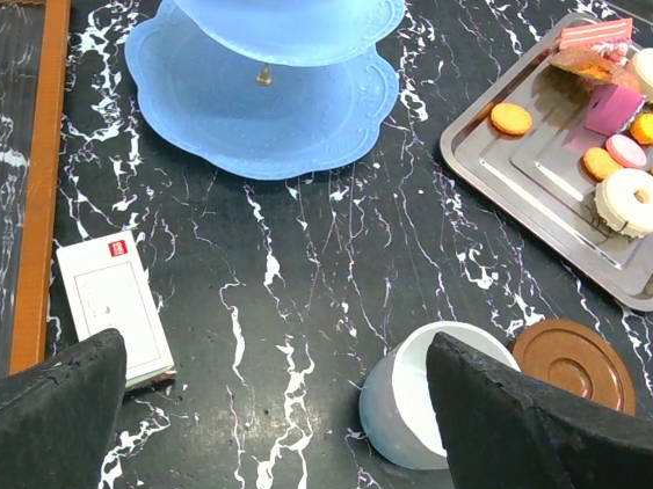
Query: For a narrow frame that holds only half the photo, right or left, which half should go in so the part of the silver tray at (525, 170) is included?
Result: Right
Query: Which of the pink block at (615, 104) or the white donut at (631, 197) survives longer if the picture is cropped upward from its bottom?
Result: The pink block
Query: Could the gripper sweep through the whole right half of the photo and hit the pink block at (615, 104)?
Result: Yes
